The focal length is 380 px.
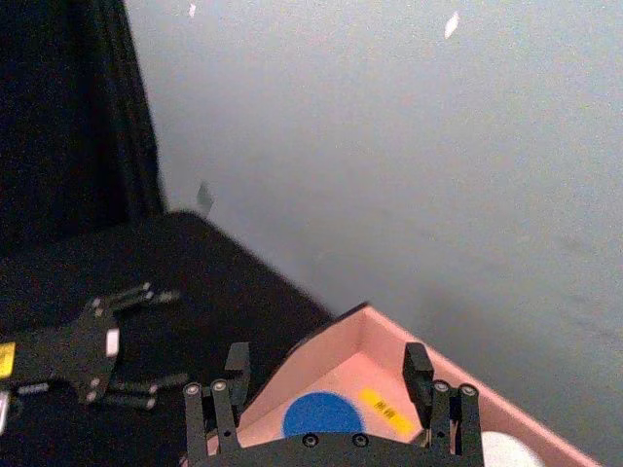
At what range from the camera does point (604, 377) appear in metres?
0.295

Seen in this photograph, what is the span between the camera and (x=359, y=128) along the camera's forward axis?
15.81 inches

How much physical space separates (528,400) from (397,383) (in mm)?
129

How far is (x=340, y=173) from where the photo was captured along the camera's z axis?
447 mm

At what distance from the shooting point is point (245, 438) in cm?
29.1

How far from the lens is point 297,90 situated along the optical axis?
0.456 meters

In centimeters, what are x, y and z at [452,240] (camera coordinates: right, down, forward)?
(13.5, 0.7, 36.0)

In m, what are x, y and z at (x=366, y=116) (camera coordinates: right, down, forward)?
(0.058, -0.120, 0.389)

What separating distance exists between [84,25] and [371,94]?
65.6 centimetres

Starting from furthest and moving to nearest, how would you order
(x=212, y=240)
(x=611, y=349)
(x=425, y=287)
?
1. (x=212, y=240)
2. (x=425, y=287)
3. (x=611, y=349)

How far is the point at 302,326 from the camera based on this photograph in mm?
525

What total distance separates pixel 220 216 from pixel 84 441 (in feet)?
1.449

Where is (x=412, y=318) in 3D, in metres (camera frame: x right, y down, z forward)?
(0.117, 0.097, 0.435)

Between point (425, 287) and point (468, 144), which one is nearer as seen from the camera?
point (468, 144)

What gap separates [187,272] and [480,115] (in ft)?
1.602

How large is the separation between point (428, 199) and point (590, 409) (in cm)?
21.8

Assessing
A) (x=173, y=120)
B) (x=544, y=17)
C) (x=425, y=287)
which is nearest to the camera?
(x=544, y=17)

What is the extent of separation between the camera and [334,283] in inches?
20.78

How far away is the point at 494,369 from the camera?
370 millimetres

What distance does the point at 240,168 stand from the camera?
62.0 centimetres

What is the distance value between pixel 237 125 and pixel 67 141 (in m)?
0.425

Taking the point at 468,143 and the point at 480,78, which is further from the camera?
the point at 468,143

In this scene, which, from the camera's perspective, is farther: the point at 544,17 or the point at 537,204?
the point at 537,204
